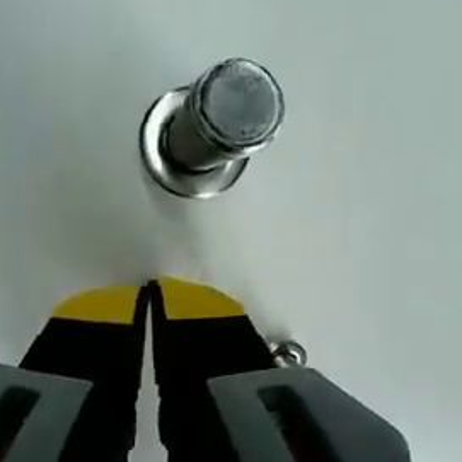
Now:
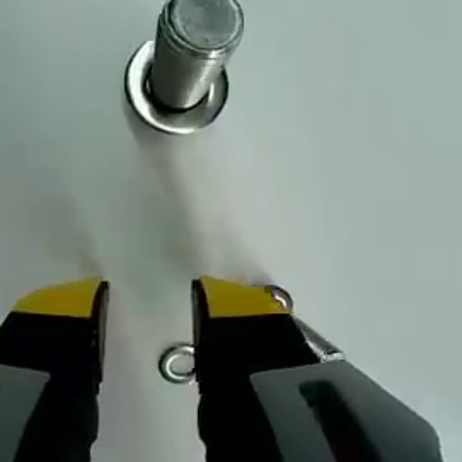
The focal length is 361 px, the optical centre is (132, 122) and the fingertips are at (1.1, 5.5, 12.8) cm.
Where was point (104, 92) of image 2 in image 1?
[117, 141]
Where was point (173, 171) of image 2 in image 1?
[188, 231]
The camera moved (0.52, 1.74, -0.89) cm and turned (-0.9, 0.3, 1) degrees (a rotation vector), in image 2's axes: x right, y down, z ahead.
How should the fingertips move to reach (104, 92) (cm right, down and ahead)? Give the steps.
Same point in image 1: (117, 141)
Lens distortion: small
With the camera's turn undone = (117, 141) rotated by (0.9, -0.3, -1) degrees = (115, 136)
Disparity in y = 136 - 92 = 44 px
Pixels from centre = 136 - 122 = 14 px
Depth = (focal length × move down - pixels from centre × move ahead) / disparity = (361 × 1.74 - 14 × (-0.89)) / 44 = (628.14 - (-12.46)) / 44 = 640.6 / 44 = 14.6 cm
Right of the camera = (x - centre x) × depth / focal length = (104 - 132) × 14.6 / 361 = -1.1 cm
Down from the camera = (y - centre y) × depth / focal length = (92 - 122) × 14.6 / 361 = -1.2 cm
From the fingertips = (right, down, depth) - fingertips = (-1.1, -1.2, 14.6) - (1.1, 5.5, 12.8) = (-2.2, -6.7, 1.8) cm
If I closed now, would that point be between the fingertips? no
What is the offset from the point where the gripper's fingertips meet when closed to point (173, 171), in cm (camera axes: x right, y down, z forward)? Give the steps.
Same point in image 1: (188, 231)
Lens distortion: small
With the camera's turn undone = (188, 231) rotated by (0.9, -0.3, -1) degrees = (188, 224)
Disparity in y = 224 - 171 = 53 px
Pixels from centre = 224 - 122 = 102 px
Depth = (focal length × move down - pixels from centre × move ahead) / disparity = (361 × 1.74 - 102 × (-0.89)) / 53 = (628.14 - (-90.78)) / 53 = 718.92 / 53 = 13.6 cm
Right of the camera = (x - centre x) × depth / focal length = (173 - 132) × 13.6 / 361 = 1.5 cm
Down from the camera = (y - centre y) × depth / focal length = (171 - 122) × 13.6 / 361 = 1.8 cm
From the fingertips = (right, down, depth) - fingertips = (1.5, 1.8, 13.6) - (1.1, 5.5, 12.8) = (0.4, -3.7, 0.8) cm
If I closed now, would that point be between the fingertips? no
